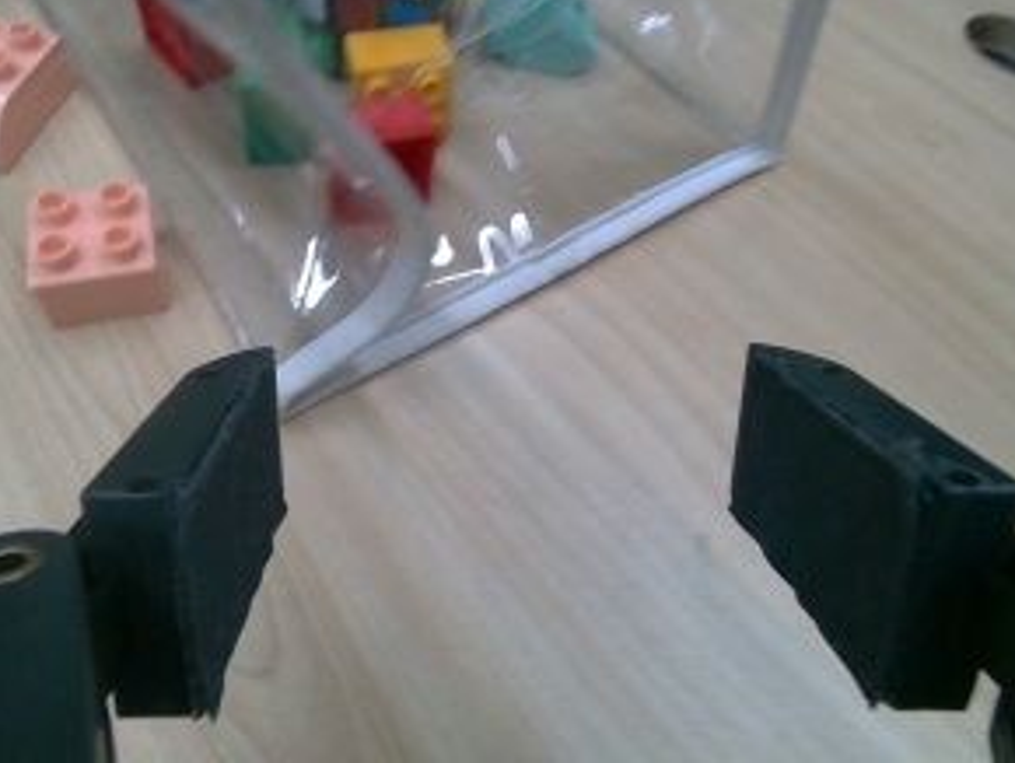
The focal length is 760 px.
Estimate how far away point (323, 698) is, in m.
0.16
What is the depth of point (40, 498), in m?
0.18
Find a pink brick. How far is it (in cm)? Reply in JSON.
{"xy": [96, 281], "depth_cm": 19.6}
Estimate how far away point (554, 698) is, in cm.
16.8
